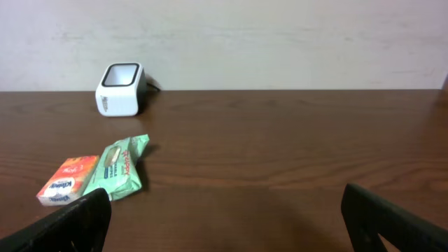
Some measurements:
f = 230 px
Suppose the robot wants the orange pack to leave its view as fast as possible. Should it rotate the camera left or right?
right
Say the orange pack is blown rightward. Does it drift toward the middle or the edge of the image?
the middle
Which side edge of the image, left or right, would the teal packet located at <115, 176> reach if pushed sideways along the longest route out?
right
